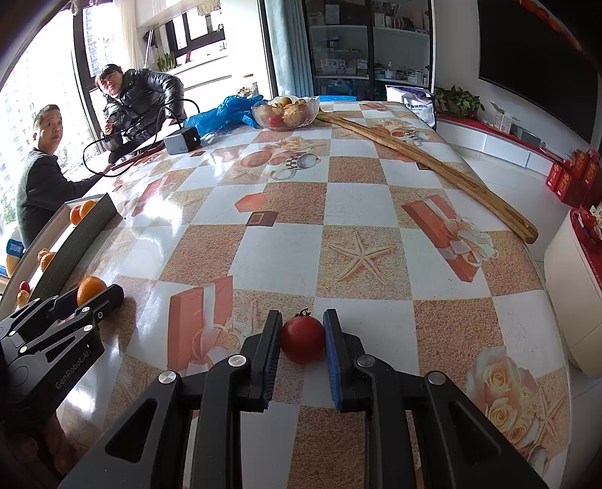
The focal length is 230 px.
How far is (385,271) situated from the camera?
0.481 ft

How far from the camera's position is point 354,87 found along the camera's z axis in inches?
54.32

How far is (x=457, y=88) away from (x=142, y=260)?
7.280 ft

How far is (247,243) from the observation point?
0.576ft

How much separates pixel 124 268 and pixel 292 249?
16.2cm

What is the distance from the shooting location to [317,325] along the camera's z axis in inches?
4.19

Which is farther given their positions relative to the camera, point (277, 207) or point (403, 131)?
point (403, 131)

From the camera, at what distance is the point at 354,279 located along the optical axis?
145mm

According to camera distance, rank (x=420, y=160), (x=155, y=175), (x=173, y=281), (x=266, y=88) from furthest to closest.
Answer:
1. (x=266, y=88)
2. (x=155, y=175)
3. (x=420, y=160)
4. (x=173, y=281)

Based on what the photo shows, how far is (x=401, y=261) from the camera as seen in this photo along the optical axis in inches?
5.93

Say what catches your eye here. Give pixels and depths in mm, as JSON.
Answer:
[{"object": "small red fruit", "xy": [302, 339], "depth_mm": 102}, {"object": "long wooden stick", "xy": [443, 170], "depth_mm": 211}]

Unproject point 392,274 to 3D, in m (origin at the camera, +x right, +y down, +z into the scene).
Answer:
(0.059, 0.011, 0.145)

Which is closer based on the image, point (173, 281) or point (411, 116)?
point (173, 281)

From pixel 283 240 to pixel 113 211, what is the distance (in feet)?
0.894

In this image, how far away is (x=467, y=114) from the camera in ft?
4.179

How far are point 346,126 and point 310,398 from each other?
1.231 feet

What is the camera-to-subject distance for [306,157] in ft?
0.886

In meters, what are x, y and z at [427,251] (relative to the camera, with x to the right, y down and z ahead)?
(0.091, -0.004, 0.154)
